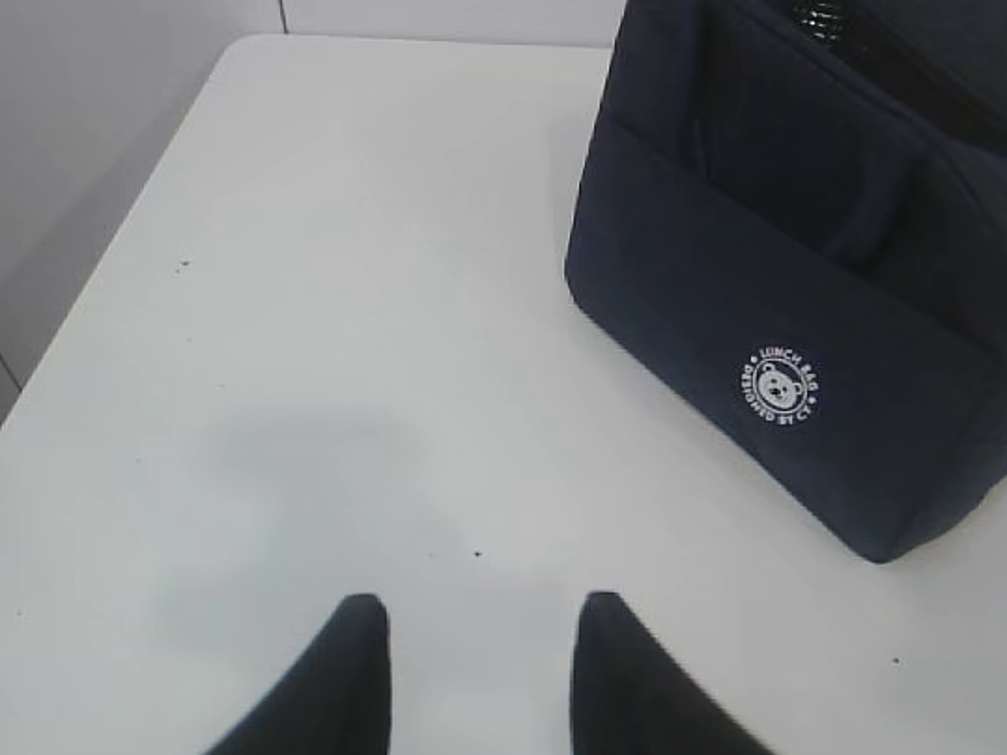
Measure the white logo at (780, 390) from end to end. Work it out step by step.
Physical size ≈ 3.2 cm
Edge pixels: (780, 348), (780, 425)
Apparent size = 425 - 348 = 77 px
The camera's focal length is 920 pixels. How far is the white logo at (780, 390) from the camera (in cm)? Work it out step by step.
Distance = focal length · physical size / apparent size = 920 · 3.2 / 77 = 38.2 cm
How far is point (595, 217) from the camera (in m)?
0.42
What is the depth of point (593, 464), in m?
0.40
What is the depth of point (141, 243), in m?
0.51
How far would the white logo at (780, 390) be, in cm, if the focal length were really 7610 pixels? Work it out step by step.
Distance = focal length · physical size / apparent size = 7610 · 3.2 / 77 = 316.3 cm
